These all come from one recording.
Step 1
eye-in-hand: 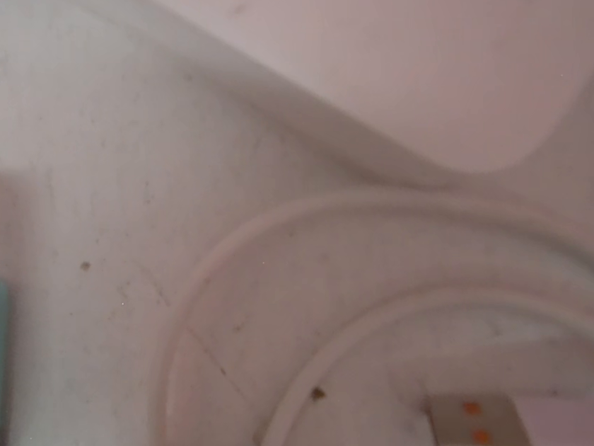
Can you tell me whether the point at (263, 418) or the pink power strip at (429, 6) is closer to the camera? pink power strip at (429, 6)
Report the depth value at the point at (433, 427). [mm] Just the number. 90
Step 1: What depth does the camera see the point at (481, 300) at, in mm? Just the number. 94
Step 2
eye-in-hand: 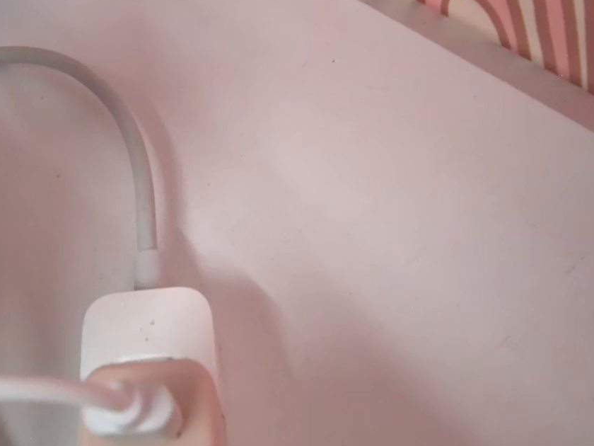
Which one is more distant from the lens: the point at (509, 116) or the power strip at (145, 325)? point at (509, 116)
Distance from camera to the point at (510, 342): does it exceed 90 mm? Yes.
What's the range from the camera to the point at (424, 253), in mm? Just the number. 185
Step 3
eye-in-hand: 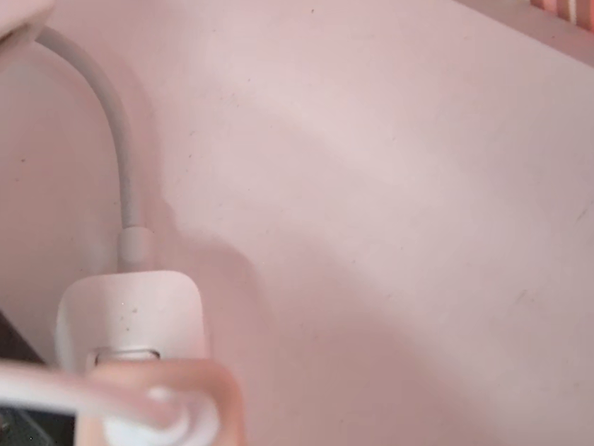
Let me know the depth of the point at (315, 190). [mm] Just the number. 174
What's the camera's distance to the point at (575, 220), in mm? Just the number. 179
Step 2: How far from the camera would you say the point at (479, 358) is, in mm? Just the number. 168
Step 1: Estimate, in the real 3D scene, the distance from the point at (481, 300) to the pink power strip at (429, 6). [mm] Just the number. 48
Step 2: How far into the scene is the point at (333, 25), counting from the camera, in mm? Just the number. 245
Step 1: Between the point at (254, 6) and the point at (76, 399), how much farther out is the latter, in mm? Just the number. 23
